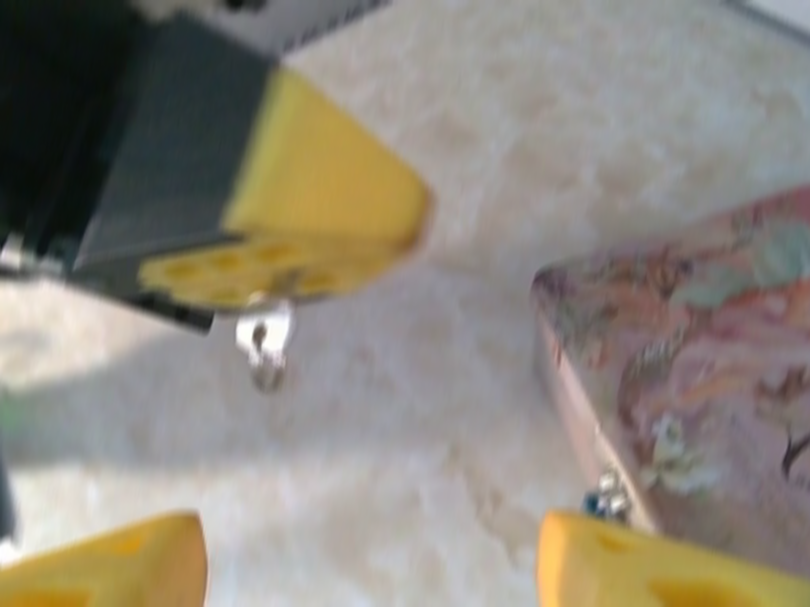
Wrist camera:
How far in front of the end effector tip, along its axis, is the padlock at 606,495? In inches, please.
6 inches.
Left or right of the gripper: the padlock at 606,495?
Right.
